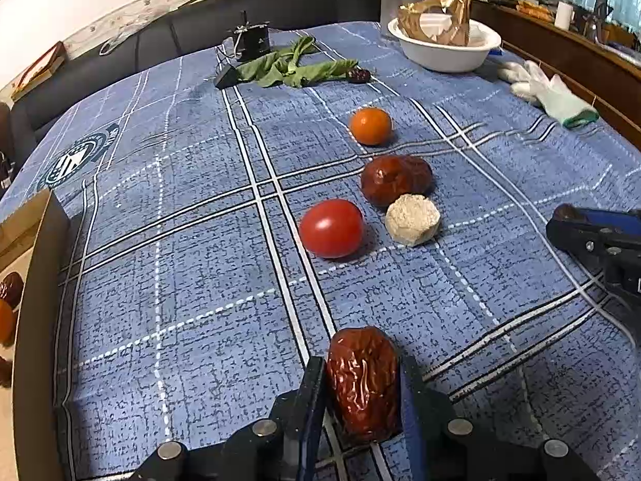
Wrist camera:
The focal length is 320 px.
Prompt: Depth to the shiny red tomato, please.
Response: 14.9 cm

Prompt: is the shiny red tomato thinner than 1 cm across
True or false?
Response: false

